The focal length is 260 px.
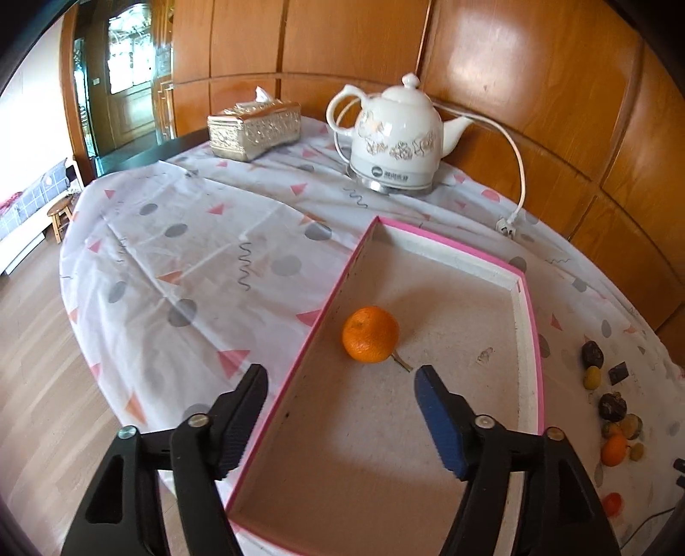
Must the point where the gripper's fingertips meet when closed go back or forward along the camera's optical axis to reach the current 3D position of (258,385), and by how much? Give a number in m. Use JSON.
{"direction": "back", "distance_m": 0.037}

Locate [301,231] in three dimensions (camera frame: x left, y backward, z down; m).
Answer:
(0.044, -0.291, -0.076)

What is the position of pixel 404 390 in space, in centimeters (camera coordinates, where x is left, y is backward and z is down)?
(-4.7, -18.1, 6.8)

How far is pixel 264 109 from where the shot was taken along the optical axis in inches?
15.36

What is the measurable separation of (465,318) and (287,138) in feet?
1.594

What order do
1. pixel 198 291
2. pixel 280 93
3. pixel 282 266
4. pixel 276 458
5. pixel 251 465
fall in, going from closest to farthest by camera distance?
1. pixel 251 465
2. pixel 276 458
3. pixel 198 291
4. pixel 282 266
5. pixel 280 93

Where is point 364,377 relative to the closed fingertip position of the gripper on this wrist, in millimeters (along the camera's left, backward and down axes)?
(-18, -54, 23)

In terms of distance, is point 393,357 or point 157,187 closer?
point 393,357

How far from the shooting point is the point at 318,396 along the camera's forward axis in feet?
0.563

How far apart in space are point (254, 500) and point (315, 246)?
23.9 centimetres

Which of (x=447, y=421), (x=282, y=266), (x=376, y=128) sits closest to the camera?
(x=447, y=421)

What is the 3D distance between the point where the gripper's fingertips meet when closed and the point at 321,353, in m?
0.064

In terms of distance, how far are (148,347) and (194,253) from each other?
0.119 metres

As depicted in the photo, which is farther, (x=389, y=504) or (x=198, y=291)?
(x=198, y=291)

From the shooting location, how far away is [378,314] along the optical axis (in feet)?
0.588

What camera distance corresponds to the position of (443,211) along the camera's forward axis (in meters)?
0.334

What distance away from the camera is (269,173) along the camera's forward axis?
38.0 cm

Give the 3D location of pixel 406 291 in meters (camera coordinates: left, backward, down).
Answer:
(-0.063, -0.245, -0.007)

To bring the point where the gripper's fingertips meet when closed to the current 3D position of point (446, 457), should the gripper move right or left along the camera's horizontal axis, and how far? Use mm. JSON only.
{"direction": "right", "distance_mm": 34}

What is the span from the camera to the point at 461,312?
235 millimetres

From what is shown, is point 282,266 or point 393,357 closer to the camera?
point 393,357

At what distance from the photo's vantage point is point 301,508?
12.0 cm

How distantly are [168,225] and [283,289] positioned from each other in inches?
7.95

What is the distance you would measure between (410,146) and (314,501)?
0.409 meters

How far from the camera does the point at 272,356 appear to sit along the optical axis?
18.9cm

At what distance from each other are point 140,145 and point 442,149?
3584 mm

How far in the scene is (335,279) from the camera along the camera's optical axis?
250 mm
